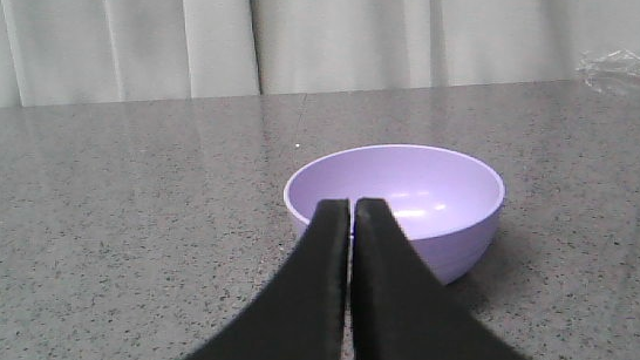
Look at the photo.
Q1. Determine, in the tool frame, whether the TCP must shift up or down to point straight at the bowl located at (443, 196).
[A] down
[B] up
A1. A

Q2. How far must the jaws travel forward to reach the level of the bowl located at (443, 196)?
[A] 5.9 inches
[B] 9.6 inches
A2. B

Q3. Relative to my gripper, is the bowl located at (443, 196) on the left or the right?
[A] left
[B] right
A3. B

